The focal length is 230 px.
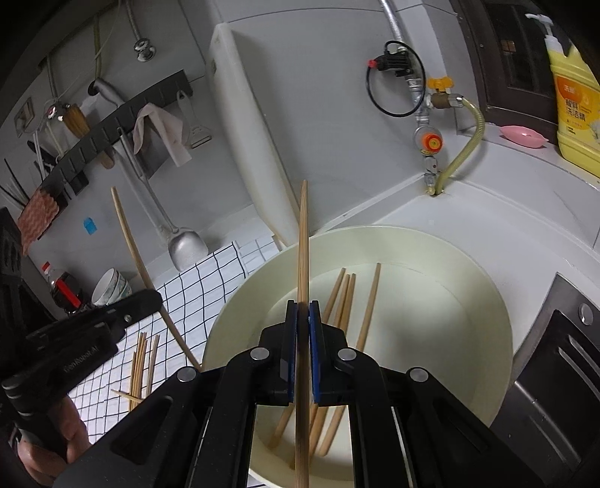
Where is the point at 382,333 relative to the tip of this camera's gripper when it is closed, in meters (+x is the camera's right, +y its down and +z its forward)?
(0.086, 0.046, 0.097)

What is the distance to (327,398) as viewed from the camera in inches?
2.52

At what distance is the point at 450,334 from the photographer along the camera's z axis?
19.2 cm

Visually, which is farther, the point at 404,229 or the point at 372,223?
the point at 372,223

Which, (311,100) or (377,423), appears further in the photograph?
(311,100)

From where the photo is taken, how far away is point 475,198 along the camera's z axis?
341mm

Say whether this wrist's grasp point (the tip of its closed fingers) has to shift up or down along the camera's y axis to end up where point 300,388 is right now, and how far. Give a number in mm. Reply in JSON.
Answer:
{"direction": "down", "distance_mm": 28}

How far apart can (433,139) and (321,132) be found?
0.19 m

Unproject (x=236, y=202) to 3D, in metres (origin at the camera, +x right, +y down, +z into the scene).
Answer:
(-0.169, -0.139, 0.568)

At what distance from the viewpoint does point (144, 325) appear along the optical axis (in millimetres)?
403

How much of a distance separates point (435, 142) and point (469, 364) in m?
0.33

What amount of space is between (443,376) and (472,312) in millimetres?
73

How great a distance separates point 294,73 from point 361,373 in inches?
13.42

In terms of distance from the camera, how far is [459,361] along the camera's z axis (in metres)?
0.17

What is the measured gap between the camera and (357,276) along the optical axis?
29.5cm

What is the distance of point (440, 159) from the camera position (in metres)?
0.37

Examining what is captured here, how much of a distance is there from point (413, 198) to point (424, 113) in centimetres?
17.9

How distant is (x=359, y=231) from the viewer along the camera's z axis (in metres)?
0.28

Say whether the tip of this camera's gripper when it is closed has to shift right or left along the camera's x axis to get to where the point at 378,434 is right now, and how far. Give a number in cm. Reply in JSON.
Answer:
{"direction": "right", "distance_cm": 1.8}

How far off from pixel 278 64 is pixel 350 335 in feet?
1.16

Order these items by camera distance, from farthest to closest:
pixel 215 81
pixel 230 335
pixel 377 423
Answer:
pixel 215 81 → pixel 230 335 → pixel 377 423

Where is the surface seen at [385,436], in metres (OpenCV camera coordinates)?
(0.021, 0.044, 0.041)

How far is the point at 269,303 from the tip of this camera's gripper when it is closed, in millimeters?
181

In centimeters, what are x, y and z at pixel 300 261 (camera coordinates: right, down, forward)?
(-0.1, 0.3, 15.0)

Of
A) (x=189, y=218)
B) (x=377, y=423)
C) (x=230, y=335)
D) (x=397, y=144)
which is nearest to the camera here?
(x=377, y=423)

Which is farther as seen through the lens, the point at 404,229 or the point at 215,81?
the point at 215,81

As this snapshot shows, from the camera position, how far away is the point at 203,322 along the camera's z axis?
35.7 cm
